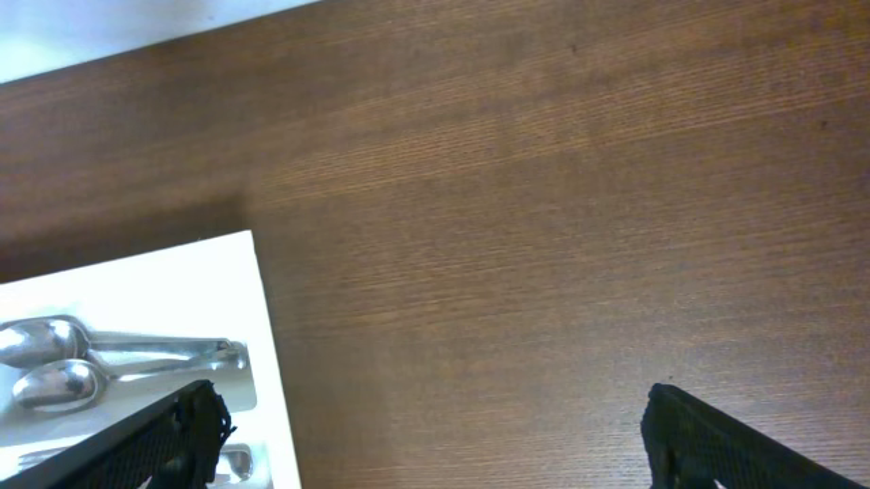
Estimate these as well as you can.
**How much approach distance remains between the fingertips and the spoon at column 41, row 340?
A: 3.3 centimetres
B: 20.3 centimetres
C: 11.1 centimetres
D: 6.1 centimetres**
B

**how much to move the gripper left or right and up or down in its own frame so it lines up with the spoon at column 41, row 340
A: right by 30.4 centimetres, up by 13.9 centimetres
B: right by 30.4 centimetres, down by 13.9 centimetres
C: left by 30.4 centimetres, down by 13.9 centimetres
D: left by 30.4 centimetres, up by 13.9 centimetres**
C

